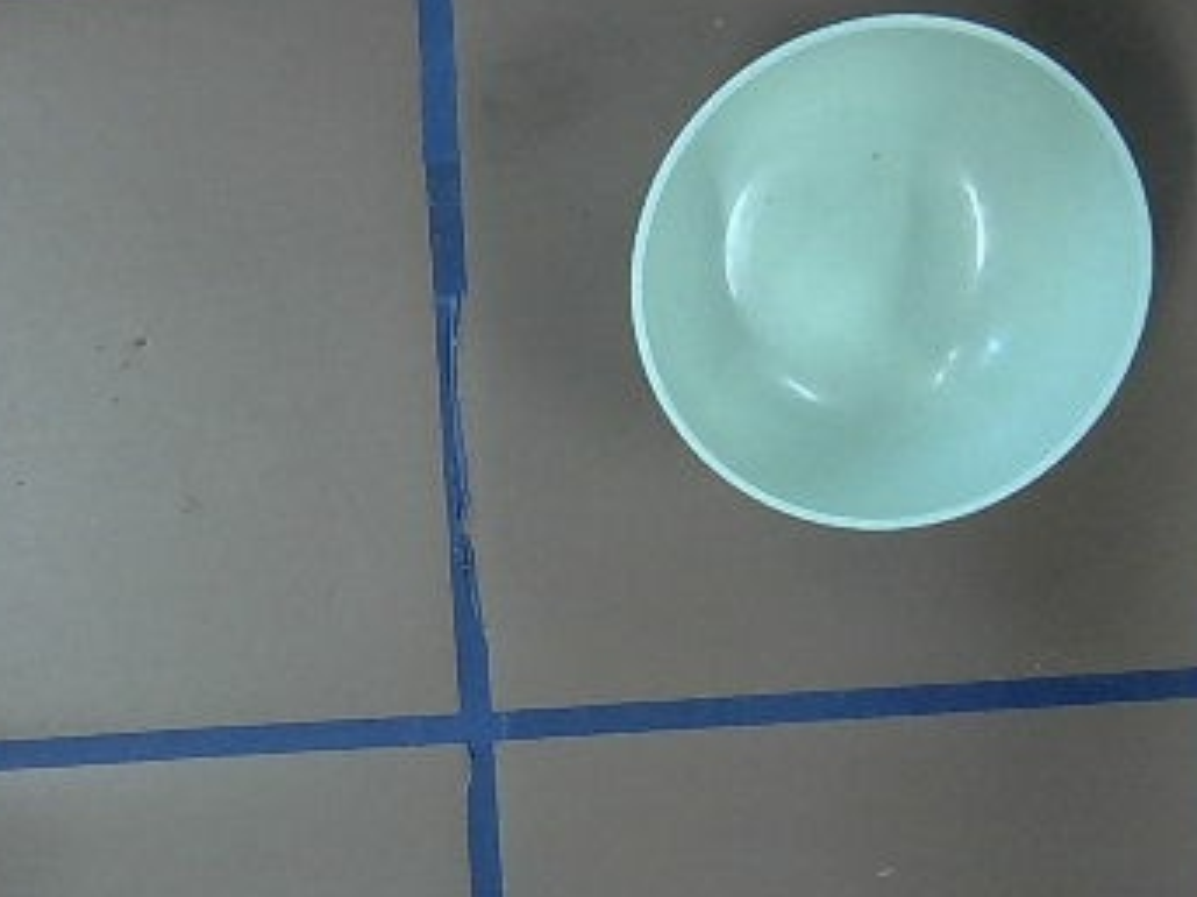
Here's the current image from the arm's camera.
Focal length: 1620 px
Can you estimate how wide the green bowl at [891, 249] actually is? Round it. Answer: 13 cm
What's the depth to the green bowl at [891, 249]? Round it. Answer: 47 cm
